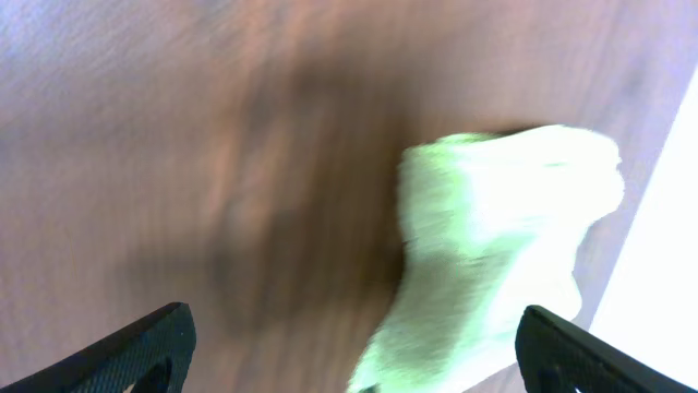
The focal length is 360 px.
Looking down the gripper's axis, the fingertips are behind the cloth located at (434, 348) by 0.057 m.
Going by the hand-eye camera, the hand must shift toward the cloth down.
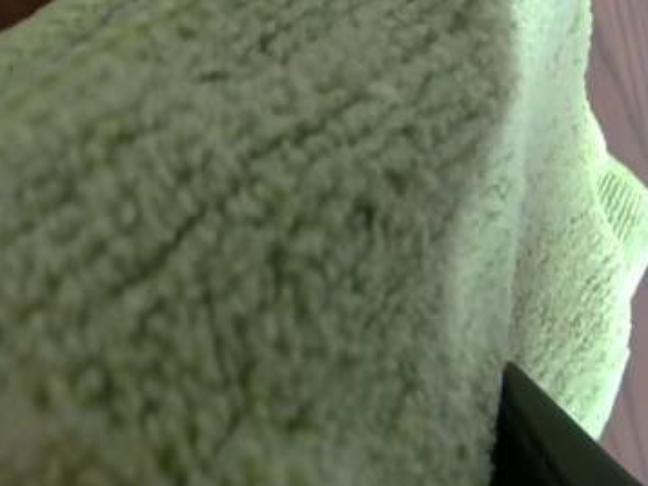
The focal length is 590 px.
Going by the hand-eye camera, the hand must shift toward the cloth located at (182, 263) up.
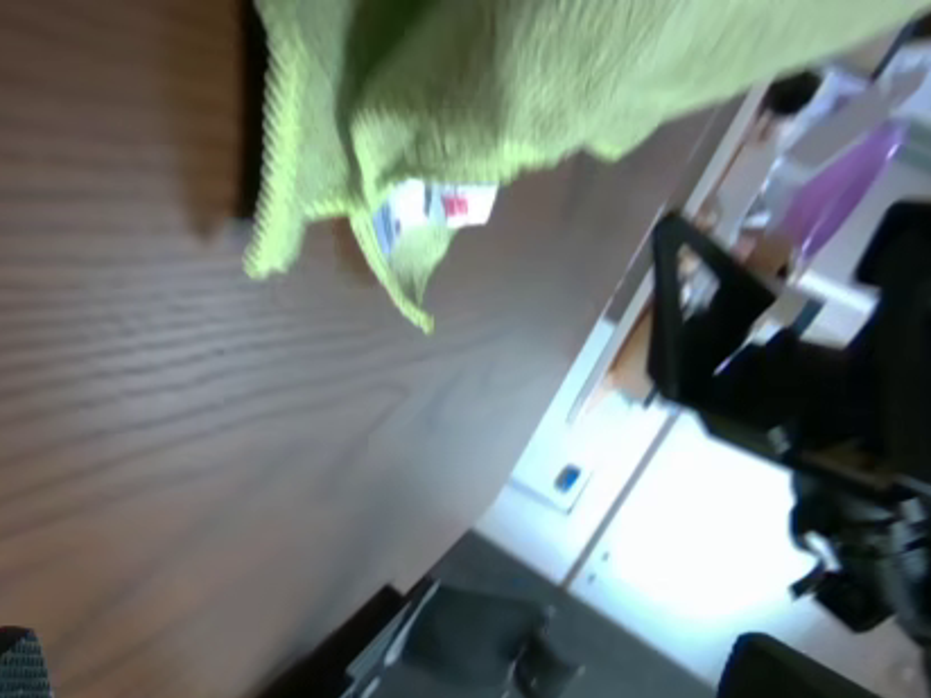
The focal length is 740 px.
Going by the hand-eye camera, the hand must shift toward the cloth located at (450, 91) up.
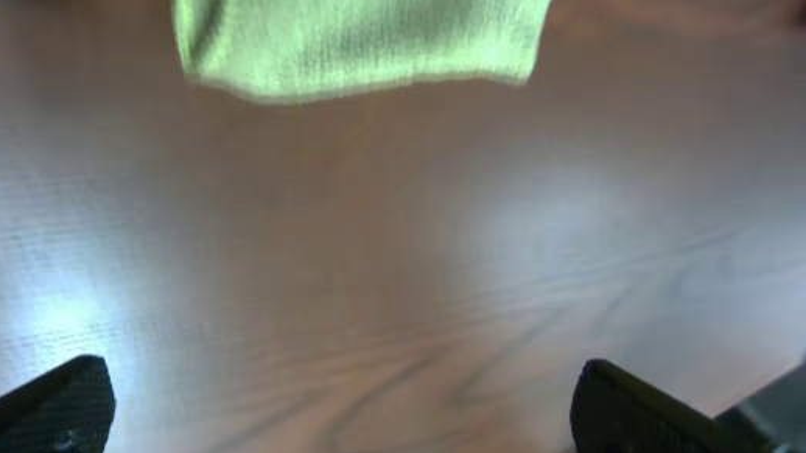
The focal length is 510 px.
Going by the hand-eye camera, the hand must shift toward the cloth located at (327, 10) up.
